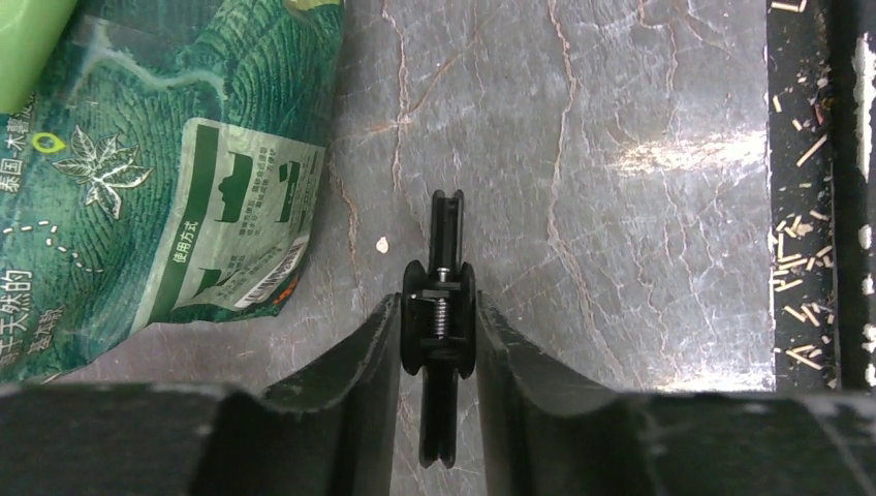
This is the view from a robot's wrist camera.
* **nearer jaws the bag near (124, 176) vs the small black spring clip near (445, 234):** the small black spring clip
